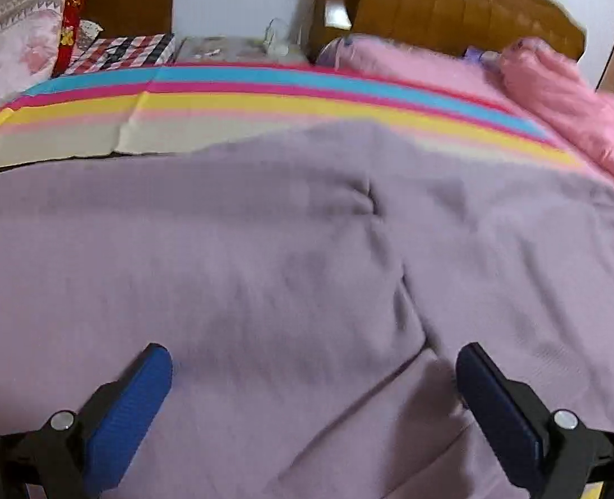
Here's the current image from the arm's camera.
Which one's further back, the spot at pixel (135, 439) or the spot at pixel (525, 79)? The spot at pixel (525, 79) is more distant.
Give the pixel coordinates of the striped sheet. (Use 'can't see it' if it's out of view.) (216, 102)
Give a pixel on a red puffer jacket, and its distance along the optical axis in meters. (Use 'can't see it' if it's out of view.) can't see it
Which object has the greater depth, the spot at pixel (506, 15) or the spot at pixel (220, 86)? Farther: the spot at pixel (506, 15)
